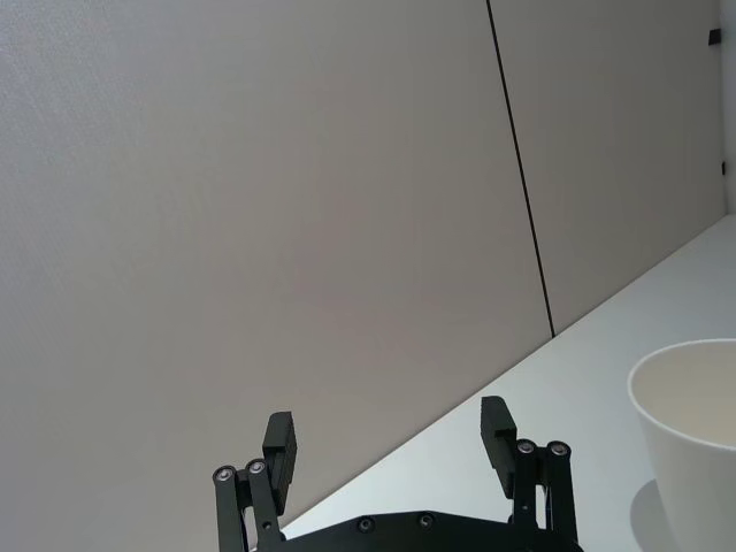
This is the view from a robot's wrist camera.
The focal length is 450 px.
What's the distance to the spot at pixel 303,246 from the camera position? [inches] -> 13.6 inches from the camera.
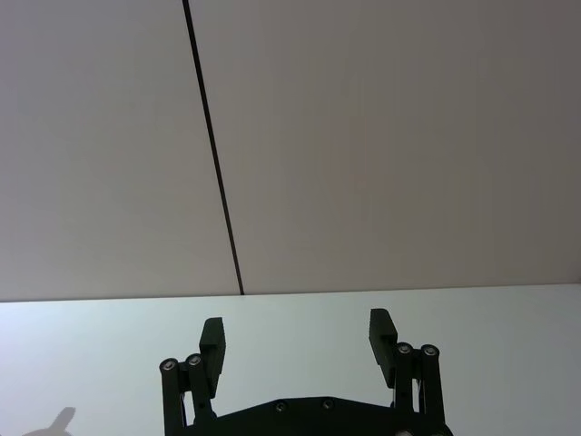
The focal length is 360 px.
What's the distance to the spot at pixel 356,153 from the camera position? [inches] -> 12.5 inches from the camera.
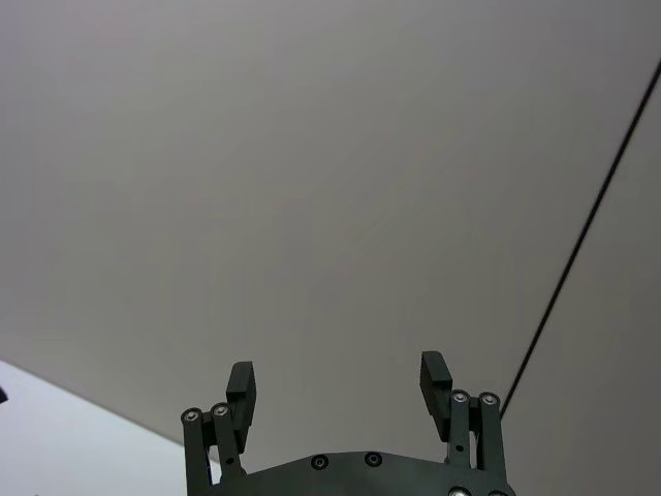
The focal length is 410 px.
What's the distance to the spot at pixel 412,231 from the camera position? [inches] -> 13.5 inches from the camera.
